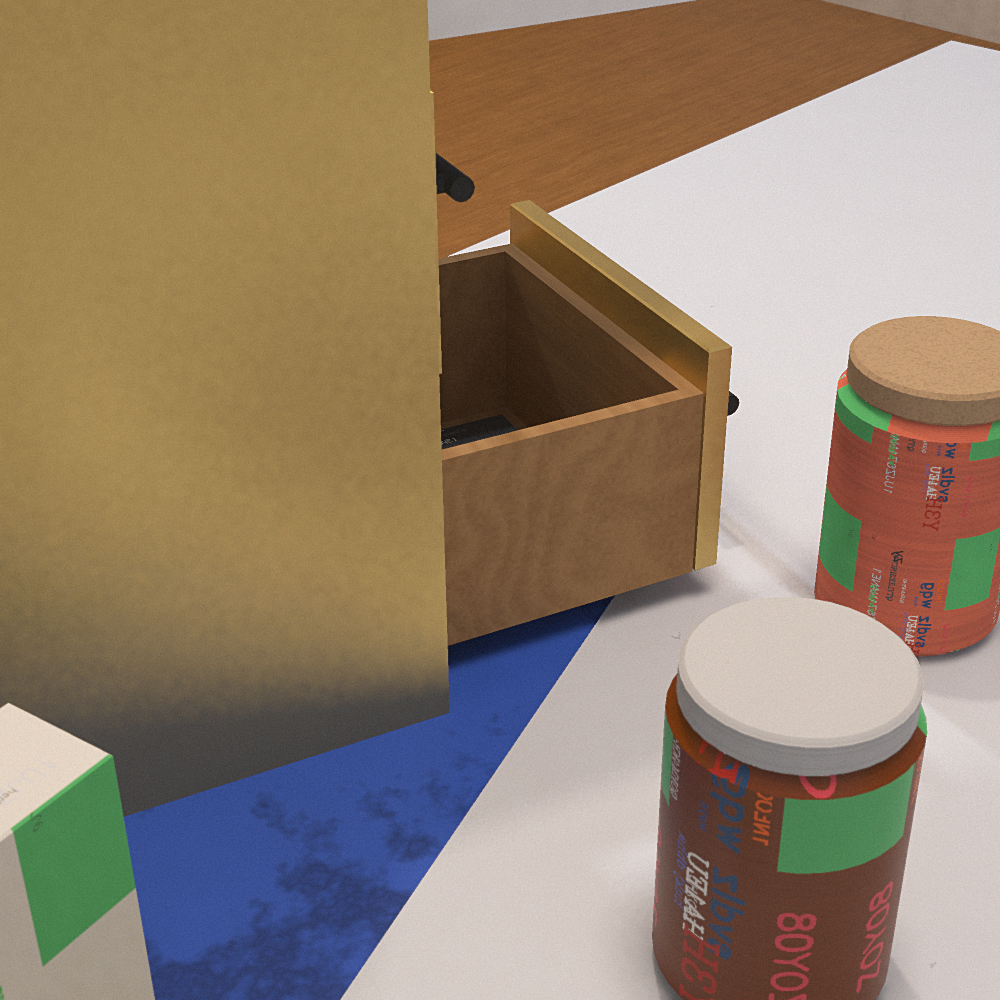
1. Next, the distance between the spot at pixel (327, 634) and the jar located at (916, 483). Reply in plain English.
They're about 25.5 cm apart.
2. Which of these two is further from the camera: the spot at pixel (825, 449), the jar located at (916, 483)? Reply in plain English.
The spot at pixel (825, 449), it's more distant.
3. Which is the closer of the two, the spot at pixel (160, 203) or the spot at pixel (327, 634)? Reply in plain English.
I'd say the spot at pixel (160, 203).
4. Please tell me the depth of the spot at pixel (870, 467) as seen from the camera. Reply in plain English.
Maybe 70.8 cm.
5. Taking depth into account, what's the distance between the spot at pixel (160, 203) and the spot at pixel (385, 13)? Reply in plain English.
Best guess: 9.8 cm.
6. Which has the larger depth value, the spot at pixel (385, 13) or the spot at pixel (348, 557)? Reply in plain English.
It would be the spot at pixel (348, 557).
